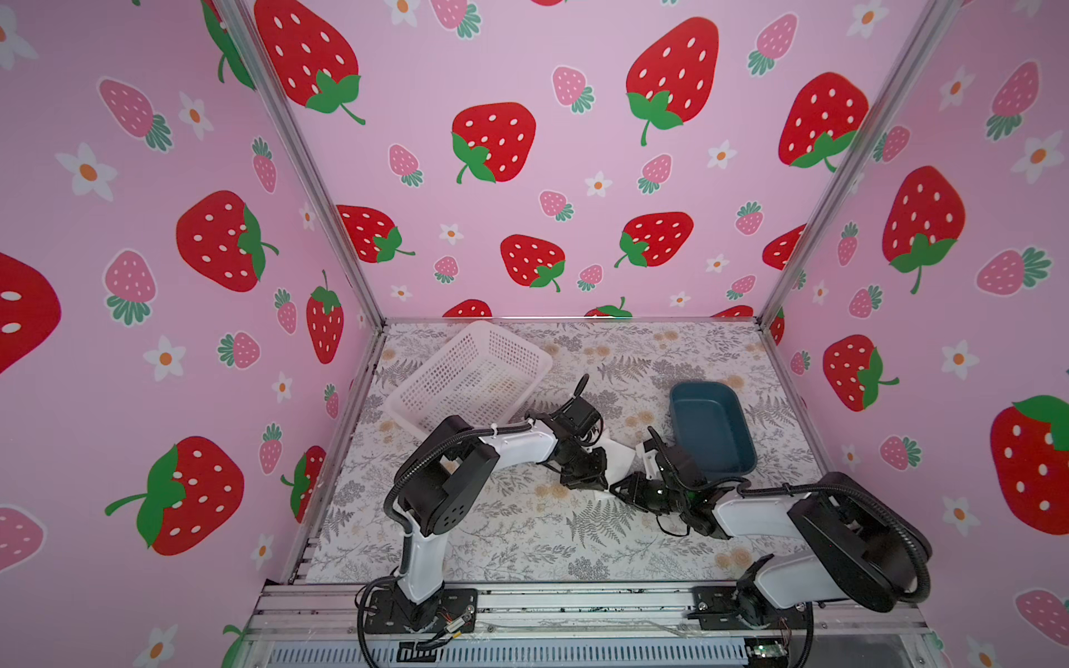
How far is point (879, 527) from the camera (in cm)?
46.9
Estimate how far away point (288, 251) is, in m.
0.825
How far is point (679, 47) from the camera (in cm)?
75.8
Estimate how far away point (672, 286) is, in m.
1.187
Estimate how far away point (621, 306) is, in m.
1.249
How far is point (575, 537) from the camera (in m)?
0.845
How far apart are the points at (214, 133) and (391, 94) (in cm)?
32.3
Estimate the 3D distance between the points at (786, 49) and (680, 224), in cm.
38.6
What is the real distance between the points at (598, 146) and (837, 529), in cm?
82.2
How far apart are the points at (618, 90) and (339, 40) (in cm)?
53.0
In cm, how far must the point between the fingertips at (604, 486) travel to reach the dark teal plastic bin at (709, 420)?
32.5
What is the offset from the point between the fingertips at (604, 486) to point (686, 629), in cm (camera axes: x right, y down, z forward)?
12.6, 20.9, -15.9
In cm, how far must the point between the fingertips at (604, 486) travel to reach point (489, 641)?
36.1
